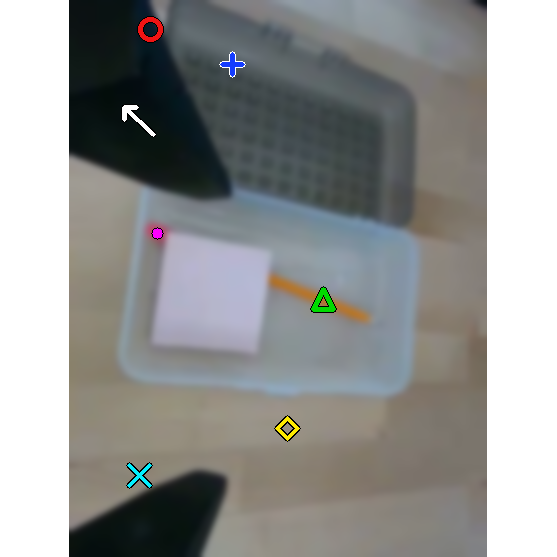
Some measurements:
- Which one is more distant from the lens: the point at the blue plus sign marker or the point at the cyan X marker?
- The point at the blue plus sign marker.
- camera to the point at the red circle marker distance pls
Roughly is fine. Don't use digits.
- Sixty-four millimetres.
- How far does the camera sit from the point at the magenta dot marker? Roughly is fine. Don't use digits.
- Two hundred sixty-one millimetres.
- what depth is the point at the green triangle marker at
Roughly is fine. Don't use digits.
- Three hundred nine millimetres.
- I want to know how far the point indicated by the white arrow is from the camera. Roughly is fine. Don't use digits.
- Sixty-seven millimetres.
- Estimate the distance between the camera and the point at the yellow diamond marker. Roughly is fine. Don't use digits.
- Two hundred eighty-seven millimetres.
